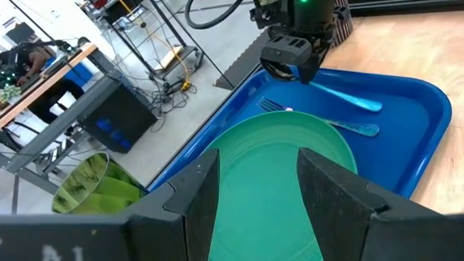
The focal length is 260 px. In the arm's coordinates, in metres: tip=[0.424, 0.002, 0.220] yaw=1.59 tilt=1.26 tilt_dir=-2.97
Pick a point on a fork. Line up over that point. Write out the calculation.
Fork: pixel (367, 130)
Where the gripper would land: below the picture
Offset right in the picture ≈ 0.081 m
Offset up in the picture ≈ 0.189 m
Picture right, in the arm's axes = (cos(yaw), sin(yaw)) = (cos(1.59), sin(1.59)) = (-0.019, 1.000)
Picture up, in the arm's axes = (-sin(yaw), cos(yaw)) = (-1.000, -0.019)
Move = offset right × picture right + offset up × picture up = 0.081 × (-0.019, 1.000) + 0.189 × (-1.000, -0.019) = (-0.191, 0.077) m
Goal = tip + move = (0.424, 0.002) + (-0.191, 0.077) = (0.233, 0.079) m
Length of the move = √((-0.191)² + 0.077²) = 0.206 m
Already lined up (within 0.02 m)? 0.206 ≥ 0.02, so no
